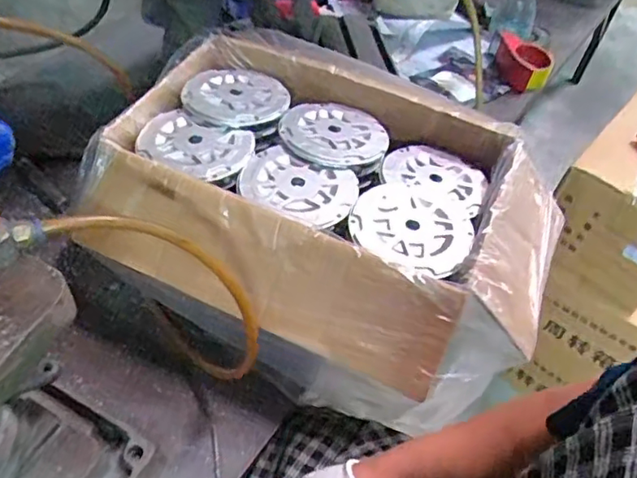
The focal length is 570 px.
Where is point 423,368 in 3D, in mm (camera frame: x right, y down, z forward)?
(105, 129, 572)

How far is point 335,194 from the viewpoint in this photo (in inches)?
25.96

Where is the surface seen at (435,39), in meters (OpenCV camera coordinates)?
(0.236, -0.403, 1.161)

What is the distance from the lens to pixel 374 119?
2.460ft

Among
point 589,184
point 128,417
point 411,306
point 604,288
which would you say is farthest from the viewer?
point 604,288

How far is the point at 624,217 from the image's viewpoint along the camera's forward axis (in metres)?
0.985

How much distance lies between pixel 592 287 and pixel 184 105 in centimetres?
83.5

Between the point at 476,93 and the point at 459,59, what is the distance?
0.364 feet

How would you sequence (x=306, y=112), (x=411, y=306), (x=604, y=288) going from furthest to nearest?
(x=604, y=288)
(x=306, y=112)
(x=411, y=306)

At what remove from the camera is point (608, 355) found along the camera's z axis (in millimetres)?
1158

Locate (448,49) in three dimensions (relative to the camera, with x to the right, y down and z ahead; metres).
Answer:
(0.262, -0.382, 1.162)

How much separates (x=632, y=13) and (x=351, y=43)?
4.947 feet

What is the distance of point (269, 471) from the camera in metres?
0.672

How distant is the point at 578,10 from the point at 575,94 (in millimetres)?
546

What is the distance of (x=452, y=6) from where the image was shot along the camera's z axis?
1.139 metres

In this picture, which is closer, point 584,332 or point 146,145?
point 146,145

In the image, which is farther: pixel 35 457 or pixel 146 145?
pixel 146 145

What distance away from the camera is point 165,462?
2.083 feet

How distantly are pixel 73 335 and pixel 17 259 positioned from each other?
0.336 metres

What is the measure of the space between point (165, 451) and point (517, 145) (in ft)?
1.767

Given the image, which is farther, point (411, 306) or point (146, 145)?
point (146, 145)

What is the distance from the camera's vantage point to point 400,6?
1181 millimetres

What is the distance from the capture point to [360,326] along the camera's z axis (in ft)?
1.919
